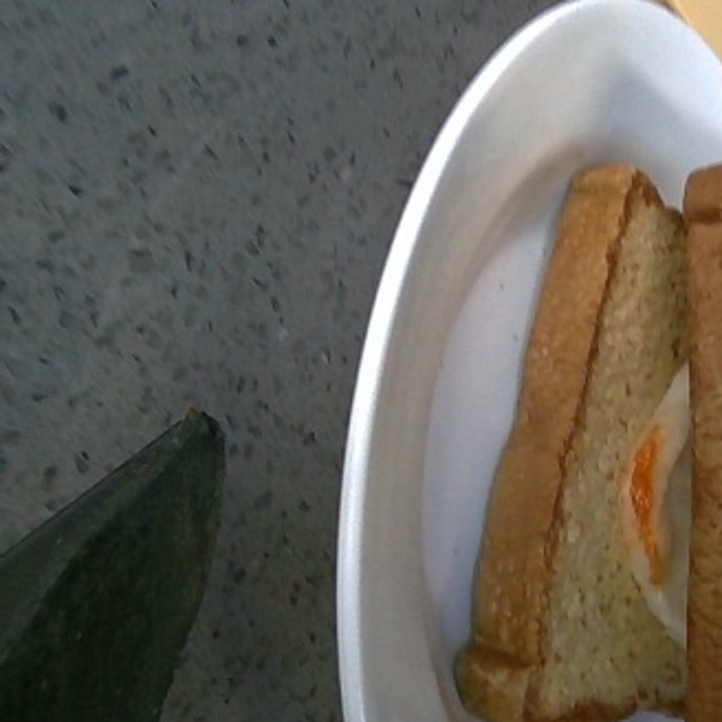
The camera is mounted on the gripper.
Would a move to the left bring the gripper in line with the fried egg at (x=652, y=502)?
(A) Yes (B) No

B

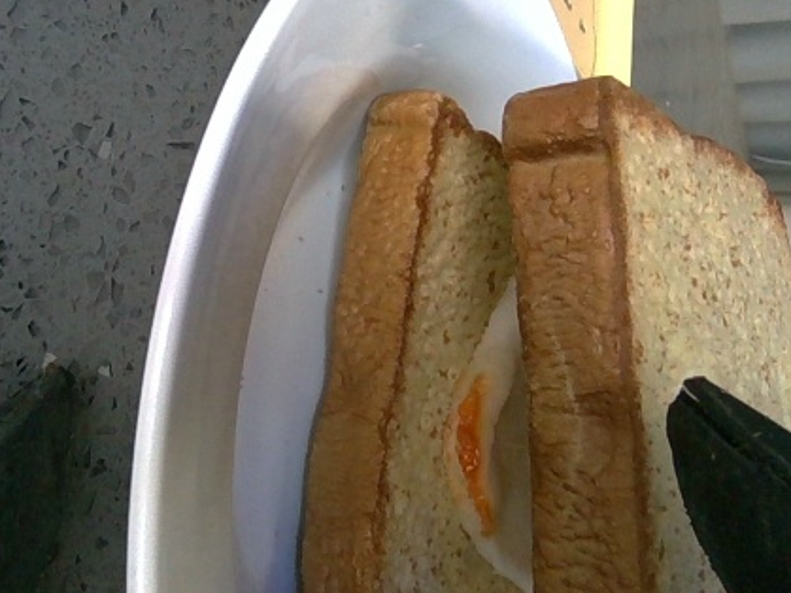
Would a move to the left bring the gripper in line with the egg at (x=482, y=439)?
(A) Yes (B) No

B

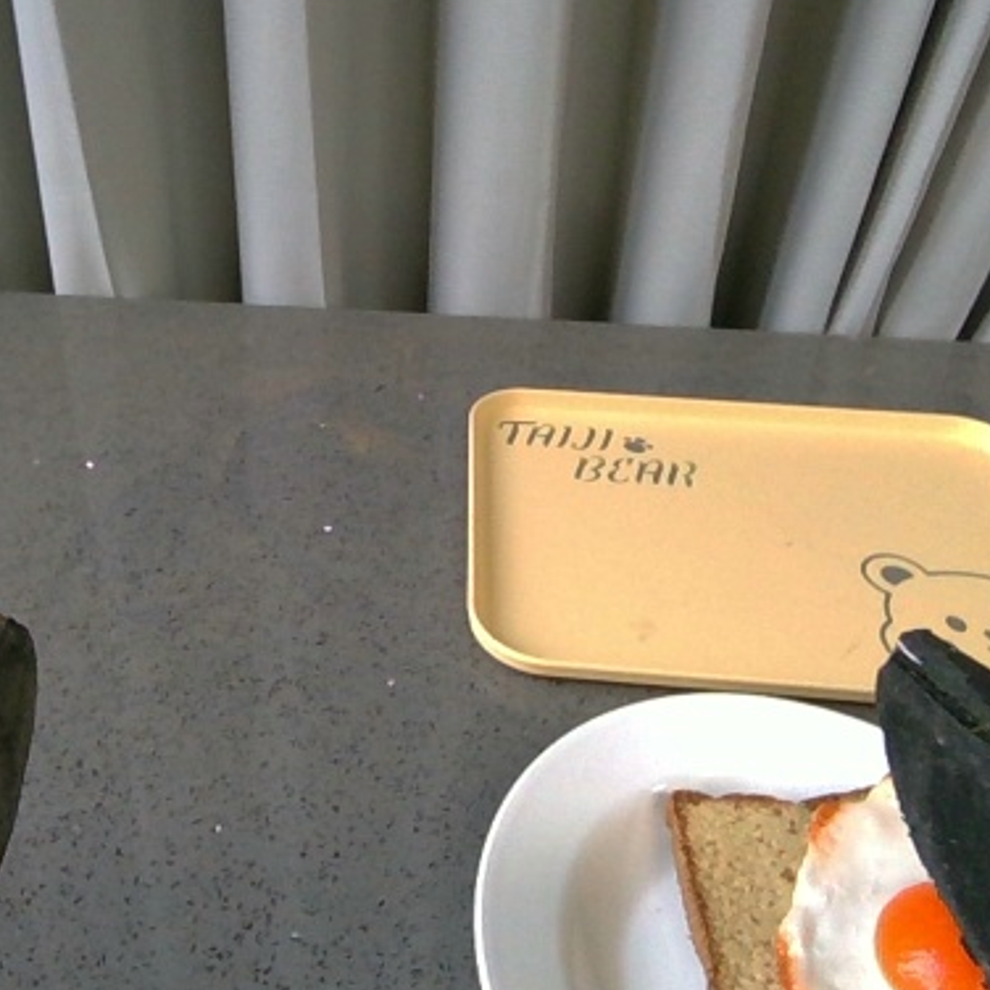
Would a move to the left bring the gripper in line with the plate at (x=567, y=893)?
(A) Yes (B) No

B

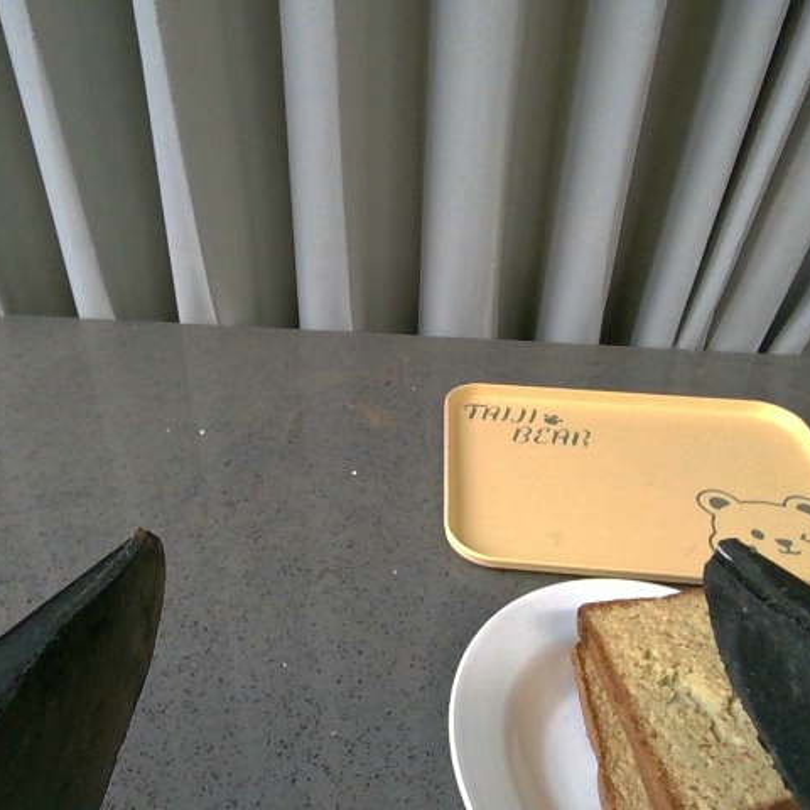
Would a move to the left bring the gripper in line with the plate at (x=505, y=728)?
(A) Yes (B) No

B

